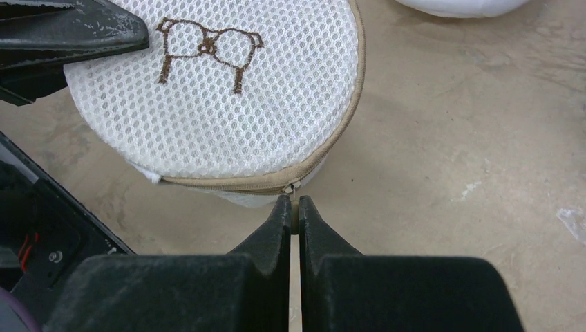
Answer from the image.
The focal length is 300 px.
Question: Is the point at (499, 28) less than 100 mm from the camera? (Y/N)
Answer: N

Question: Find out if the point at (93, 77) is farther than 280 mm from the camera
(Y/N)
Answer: N

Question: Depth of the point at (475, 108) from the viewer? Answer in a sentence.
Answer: The image puts the point at (475, 108) at a depth of 278 mm.

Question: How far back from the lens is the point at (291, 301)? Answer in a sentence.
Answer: Measured from the camera, the point at (291, 301) is 97 mm away.

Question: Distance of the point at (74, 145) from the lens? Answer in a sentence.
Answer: From the viewpoint of this photo, the point at (74, 145) is 402 mm away.

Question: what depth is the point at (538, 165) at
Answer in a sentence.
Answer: Seen from the camera, the point at (538, 165) lies at a depth of 253 mm.

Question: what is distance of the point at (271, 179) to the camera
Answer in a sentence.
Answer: From the lens, the point at (271, 179) is about 147 mm away.

